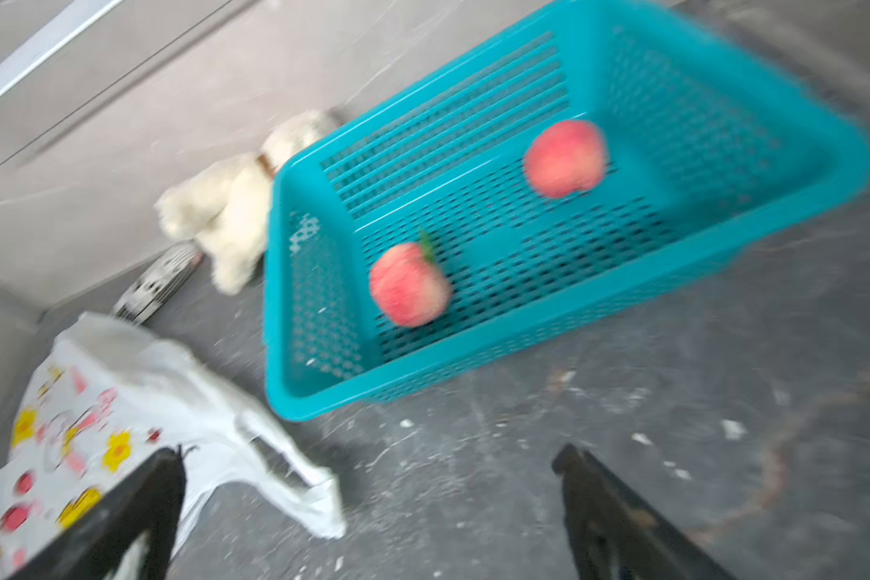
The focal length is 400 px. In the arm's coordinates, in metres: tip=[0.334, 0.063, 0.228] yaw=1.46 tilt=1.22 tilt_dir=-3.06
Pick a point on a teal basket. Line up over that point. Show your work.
Teal basket: pixel (734, 157)
Going straight down, the gripper lands at: (550, 553)
Gap right in the picture ≈ 0.175 m
Gap up in the picture ≈ 0.184 m
Picture right, in the arm's axes = (cos(yaw), sin(yaw)) = (cos(1.46), sin(1.46)) = (0.111, 0.994)
Picture up, in the arm's axes = (-sin(yaw), cos(yaw)) = (-0.994, 0.111)
Move = gap right · picture right + gap up · picture up = 0.175 · (0.111, 0.994) + 0.184 · (-0.994, 0.111) = (-0.163, 0.194) m
Target = tip + move = (0.334, 0.063) + (-0.163, 0.194) = (0.171, 0.257) m
Distance to move = √((-0.163)² + 0.194²) = 0.253 m
Already lined up (within 0.02 m)? 0.253 ≥ 0.02, so no
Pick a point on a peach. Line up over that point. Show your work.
Peach: pixel (567, 157)
Going straight down, the gripper lands at: (550, 553)
Gap right in the picture ≈ 0.085 m
Gap up in the picture ≈ 0.236 m
Picture right, in the arm's axes = (cos(yaw), sin(yaw)) = (cos(1.46), sin(1.46)) = (0.111, 0.994)
Picture up, in the arm's axes = (-sin(yaw), cos(yaw)) = (-0.994, 0.111)
Move = gap right · picture right + gap up · picture up = 0.085 · (0.111, 0.994) + 0.236 · (-0.994, 0.111) = (-0.225, 0.111) m
Target = tip + move = (0.334, 0.063) + (-0.225, 0.111) = (0.109, 0.174) m
Distance to move = √((-0.225)² + 0.111²) = 0.251 m
Already lined up (within 0.02 m)? 0.251 ≥ 0.02, so no
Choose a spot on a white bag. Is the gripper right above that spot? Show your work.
White bag: pixel (121, 394)
Going straight down, the gripper lands at: (550, 553)
Gap right in the picture ≈ -0.388 m
Gap up in the picture ≈ 0.133 m
Picture right, in the arm's axes = (cos(yaw), sin(yaw)) = (cos(1.46), sin(1.46)) = (0.111, 0.994)
Picture up, in the arm's axes = (-sin(yaw), cos(yaw)) = (-0.994, 0.111)
Move = gap right · picture right + gap up · picture up = -0.388 · (0.111, 0.994) + 0.133 · (-0.994, 0.111) = (-0.175, -0.371) m
Target = tip + move = (0.334, 0.063) + (-0.175, -0.371) = (0.159, -0.308) m
Distance to move = √((-0.175)² + (-0.371)²) = 0.410 m
Lined up (within 0.02 m)? 0.410 ≥ 0.02, so no
